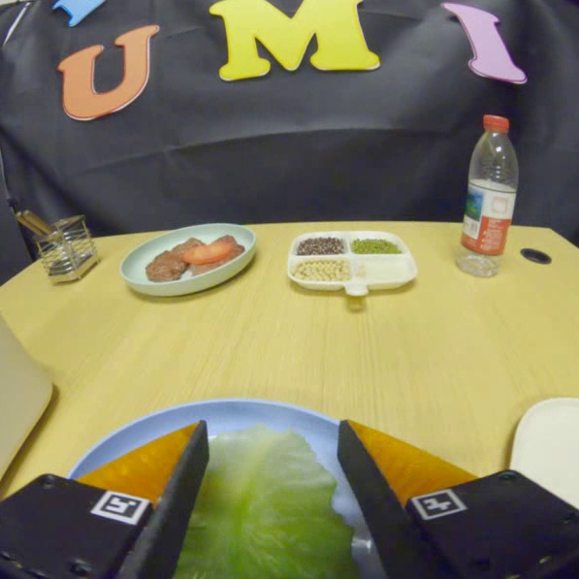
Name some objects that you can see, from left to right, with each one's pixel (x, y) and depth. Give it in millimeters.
1. wire mesh holder: [69, 251]; 427 mm
2. white divided tray: [366, 273]; 371 mm
3. plastic bottle: [493, 179]; 288 mm

